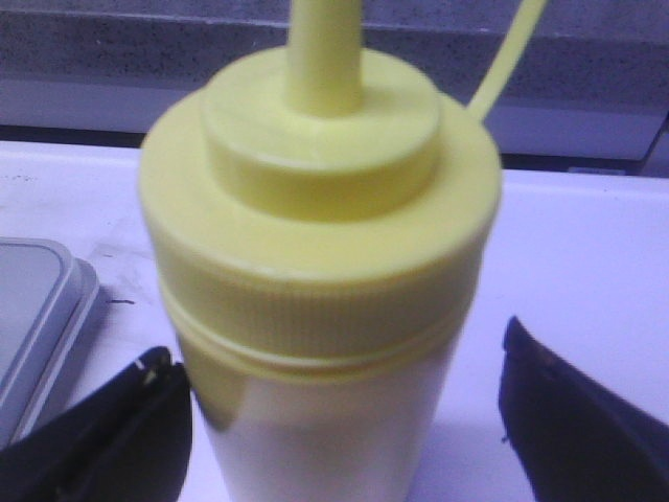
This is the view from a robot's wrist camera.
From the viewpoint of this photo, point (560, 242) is 0.309 meters away.
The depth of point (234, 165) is 0.070 meters.
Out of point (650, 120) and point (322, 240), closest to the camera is point (322, 240).
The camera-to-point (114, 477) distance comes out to 0.076 meters.
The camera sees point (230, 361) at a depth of 0.078 meters.
